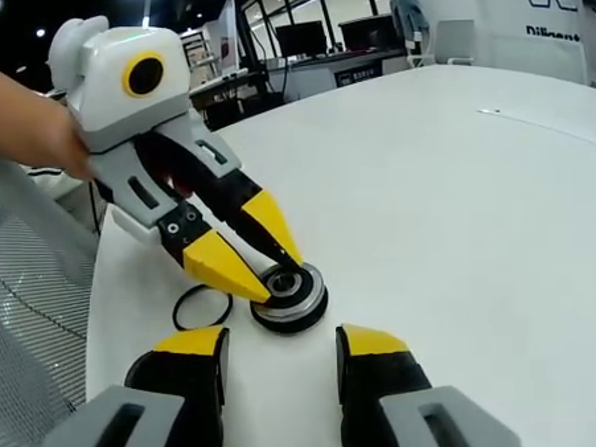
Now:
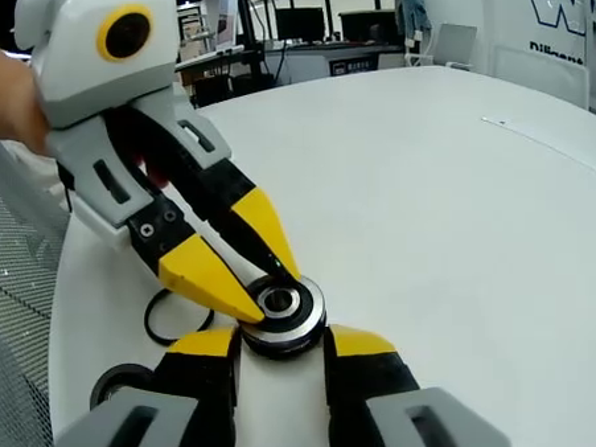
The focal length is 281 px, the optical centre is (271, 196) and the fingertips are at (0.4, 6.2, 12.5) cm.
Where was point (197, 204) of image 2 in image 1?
[215, 207]
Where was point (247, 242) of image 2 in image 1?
[256, 235]
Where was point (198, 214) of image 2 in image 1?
[217, 216]
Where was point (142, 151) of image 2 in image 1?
[167, 167]
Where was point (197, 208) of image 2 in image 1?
[215, 211]
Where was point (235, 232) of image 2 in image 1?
[246, 227]
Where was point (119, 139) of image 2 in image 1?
[147, 159]
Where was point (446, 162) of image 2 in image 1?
[441, 155]
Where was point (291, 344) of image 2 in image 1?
[296, 321]
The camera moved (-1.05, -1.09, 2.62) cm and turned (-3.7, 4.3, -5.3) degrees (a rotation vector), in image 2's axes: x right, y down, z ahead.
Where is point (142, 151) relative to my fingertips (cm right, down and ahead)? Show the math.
In image 1: (167, 167)
Lens distortion: too large to triangulate
Depth: about 14.5 cm
Right of the camera: about -7.3 cm
Down from the camera: about -2.5 cm
From the fingertips = (right, down, depth) - fingertips = (-7.3, -2.5, 14.5) - (0.4, 6.2, 12.5) = (-7.7, -8.7, 2.0) cm
Between the fingers? no
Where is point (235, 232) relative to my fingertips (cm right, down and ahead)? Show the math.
In image 1: (246, 227)
Lens distortion: small
Corrected for the turn = (246, 227) rotated by (3.7, -4.3, 5.3) degrees = (223, 206)
Shift in y = 206 - 232 = -26 px
Pixels from centre = 206 - 196 = 10 px
Depth = (focal length * move down - pixels from centre * move ahead) / shift = (281 * (-1.09) - 10 * 2.62) / (-26) = (-306.29 - 26.2) / (-26) = -332.49 / (-26) = 12.8 cm
Right of the camera = (x - centre x) * depth / focal length = (235 - 271) * 12.8 / 281 = -1.6 cm
Down from the camera = (y - centre y) * depth / focal length = (232 - 196) * 12.8 / 281 = 1.6 cm
From the fingertips = (right, down, depth) - fingertips = (-1.6, 1.6, 12.8) - (0.4, 6.2, 12.5) = (-2.0, -4.6, 0.3) cm
Between the fingers? no
